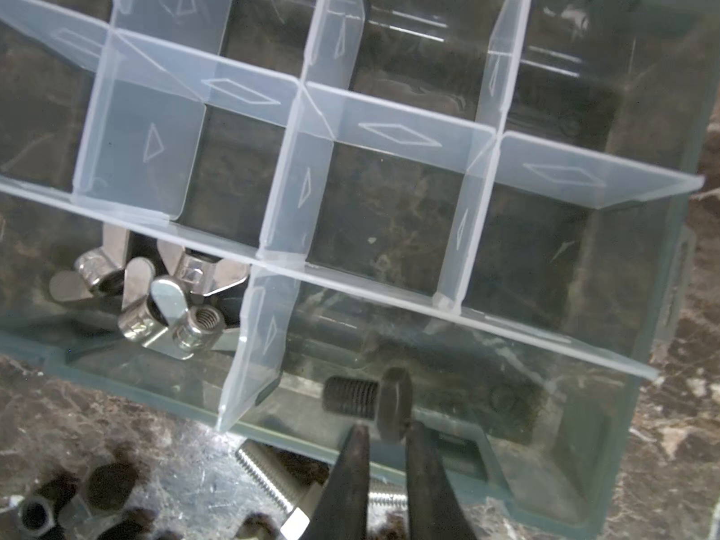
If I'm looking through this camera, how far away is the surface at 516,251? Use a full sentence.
The surface at 516,251 has a depth from the camera of 155 millimetres.
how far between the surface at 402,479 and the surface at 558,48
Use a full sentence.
The actual distance between the surface at 402,479 and the surface at 558,48 is close to 196 millimetres.
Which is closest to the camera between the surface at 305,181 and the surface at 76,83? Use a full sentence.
The nearer to the camera, of the surface at 305,181 and the surface at 76,83, is the surface at 305,181.
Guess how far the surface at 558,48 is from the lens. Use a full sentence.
Seen from the camera, the surface at 558,48 lies at a depth of 141 millimetres.
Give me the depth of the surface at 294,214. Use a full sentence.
The estimated depth of the surface at 294,214 from the camera is 132 millimetres.
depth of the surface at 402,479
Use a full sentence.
From the viewpoint of this photo, the surface at 402,479 is 116 millimetres away.
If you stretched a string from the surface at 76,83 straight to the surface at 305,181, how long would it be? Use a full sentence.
The direct distance between the surface at 76,83 and the surface at 305,181 works out to 159 millimetres.
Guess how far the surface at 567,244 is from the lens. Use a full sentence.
The camera sees the surface at 567,244 at a depth of 151 millimetres.
